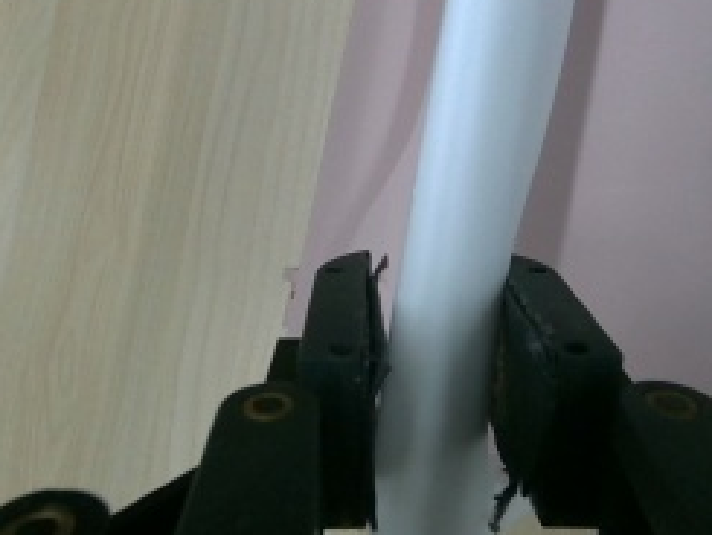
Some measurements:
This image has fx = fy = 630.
Question: camera to the spot at (33,440) distance pls
Measure in centimetres. Answer in JSON.
Answer: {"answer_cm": 35.8}

Question: How much is the distance from the spot at (181,443) to the spot at (248,33), in centimetres? Answer in JSON.
Answer: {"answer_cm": 22.5}

Question: Along the viewing direction, how far away is the spot at (231,167), in centimetres? Answer in JSON.
Answer: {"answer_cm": 34.2}

Question: What's the range from the camera to the spot at (248,33), in centimetres? Answer in JSON.
Answer: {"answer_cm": 34.2}

Question: How far away from the viewer does the spot at (50,306) sit, in centimetres? Answer in JSON.
Answer: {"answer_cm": 35.7}

Question: What distance separates the spot at (213,120) from the camera, in centimetres? Answer in JSON.
Answer: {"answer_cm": 34.4}

Question: Distance of the spot at (181,443) from the lens, in centimetres? Answer in JSON.
Answer: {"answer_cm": 34.5}

Question: From where this photo was taken, how far away is the spot at (79,21), in centimetres? Answer in JSON.
Answer: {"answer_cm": 35.7}

